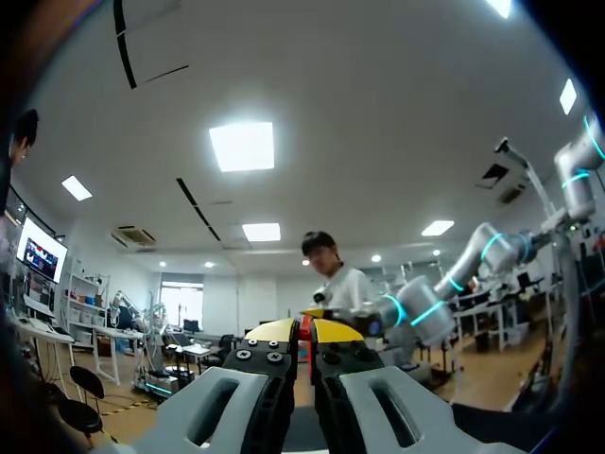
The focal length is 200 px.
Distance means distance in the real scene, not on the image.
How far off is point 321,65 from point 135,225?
144.08 inches

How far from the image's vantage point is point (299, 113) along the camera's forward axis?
1485mm

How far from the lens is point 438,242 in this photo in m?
4.701

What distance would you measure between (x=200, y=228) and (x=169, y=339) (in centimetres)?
297.9

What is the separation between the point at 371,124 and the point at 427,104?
0.613 meters

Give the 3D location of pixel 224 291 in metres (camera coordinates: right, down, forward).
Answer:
(-2.084, 1.465, 4.615)

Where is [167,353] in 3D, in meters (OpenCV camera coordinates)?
(-3.281, 2.816, 3.231)

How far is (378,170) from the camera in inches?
87.06

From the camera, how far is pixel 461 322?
3.094 m

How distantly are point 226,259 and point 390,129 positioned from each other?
3819 mm

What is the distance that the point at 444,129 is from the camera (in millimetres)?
1548

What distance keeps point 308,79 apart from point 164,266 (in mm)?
5264

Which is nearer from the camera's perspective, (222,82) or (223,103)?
(222,82)

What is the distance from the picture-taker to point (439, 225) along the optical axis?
373.9 cm

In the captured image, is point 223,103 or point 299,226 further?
point 299,226

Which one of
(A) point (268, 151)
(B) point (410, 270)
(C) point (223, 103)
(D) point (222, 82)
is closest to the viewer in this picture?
(D) point (222, 82)

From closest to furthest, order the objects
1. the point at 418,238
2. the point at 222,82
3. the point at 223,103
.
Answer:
the point at 222,82 < the point at 223,103 < the point at 418,238

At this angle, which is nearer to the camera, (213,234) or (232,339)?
(232,339)

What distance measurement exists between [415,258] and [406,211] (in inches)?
110.17

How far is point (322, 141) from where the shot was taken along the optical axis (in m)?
1.789

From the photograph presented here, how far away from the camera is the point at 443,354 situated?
76.03 inches

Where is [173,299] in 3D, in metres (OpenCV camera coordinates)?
(-3.733, 1.832, 4.481)

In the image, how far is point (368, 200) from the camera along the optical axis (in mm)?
2767
